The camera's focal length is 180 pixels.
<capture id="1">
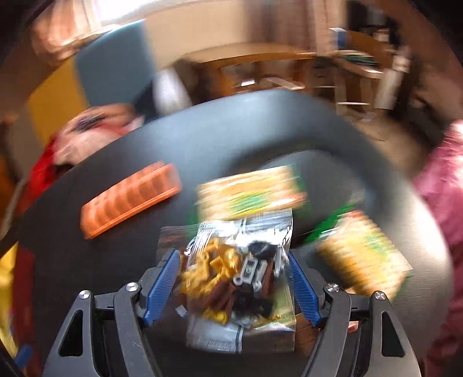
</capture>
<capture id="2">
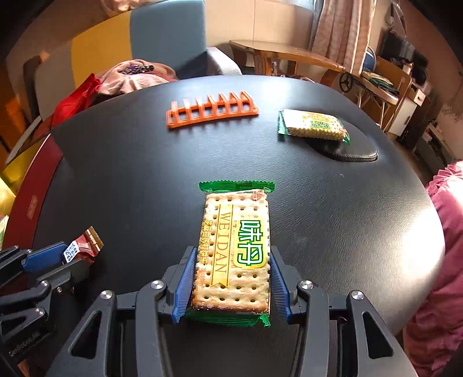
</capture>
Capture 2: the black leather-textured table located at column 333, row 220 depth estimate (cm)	15.3
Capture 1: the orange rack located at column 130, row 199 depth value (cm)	19.1
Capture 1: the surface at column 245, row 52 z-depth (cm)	55.7
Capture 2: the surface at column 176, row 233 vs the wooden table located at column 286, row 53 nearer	surface at column 176, row 233
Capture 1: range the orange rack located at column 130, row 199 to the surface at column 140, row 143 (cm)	14.5
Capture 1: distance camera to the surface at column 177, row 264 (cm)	10.7
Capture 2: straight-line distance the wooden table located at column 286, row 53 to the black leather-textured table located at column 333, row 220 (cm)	77.4
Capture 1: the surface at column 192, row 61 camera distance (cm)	55.9
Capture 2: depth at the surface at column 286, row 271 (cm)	8.8
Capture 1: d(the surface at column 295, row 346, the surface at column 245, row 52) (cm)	88.6
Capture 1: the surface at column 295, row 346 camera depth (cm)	10.5
